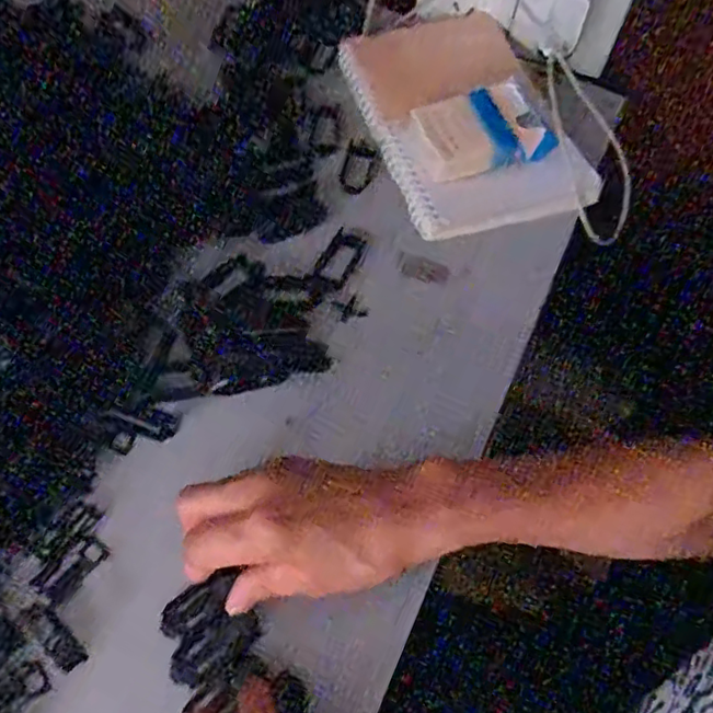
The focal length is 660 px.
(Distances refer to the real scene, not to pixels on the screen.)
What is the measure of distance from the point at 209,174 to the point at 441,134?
17.3 cm

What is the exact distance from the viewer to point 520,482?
1.363ft

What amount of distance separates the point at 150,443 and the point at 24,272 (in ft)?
0.40

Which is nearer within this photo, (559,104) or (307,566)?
(307,566)

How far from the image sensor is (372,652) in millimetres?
347

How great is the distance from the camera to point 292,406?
1.383 feet

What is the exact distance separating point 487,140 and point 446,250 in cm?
8.9

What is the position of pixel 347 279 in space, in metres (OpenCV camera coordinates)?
(-0.006, -0.053, 0.466)

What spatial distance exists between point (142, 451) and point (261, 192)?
20.3 cm

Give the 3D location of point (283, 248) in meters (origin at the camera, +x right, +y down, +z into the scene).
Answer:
(-0.051, -0.075, 0.466)

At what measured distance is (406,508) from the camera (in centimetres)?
34.4

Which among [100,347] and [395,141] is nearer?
[100,347]

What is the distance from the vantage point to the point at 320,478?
13.02 inches

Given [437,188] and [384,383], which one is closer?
[384,383]

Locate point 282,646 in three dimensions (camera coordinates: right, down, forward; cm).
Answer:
(-3.9, 15.4, 34.2)

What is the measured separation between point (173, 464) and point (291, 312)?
12.8cm

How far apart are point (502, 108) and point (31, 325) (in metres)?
0.36

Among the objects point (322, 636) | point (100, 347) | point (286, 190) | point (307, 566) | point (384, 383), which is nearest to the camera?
point (307, 566)

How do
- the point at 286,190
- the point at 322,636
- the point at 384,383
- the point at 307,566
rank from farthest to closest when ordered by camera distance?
the point at 286,190
the point at 384,383
the point at 322,636
the point at 307,566

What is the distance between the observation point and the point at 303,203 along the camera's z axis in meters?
0.48

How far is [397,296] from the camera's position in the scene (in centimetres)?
46.8

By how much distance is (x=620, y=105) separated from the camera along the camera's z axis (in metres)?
0.55

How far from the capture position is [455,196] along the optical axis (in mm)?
494
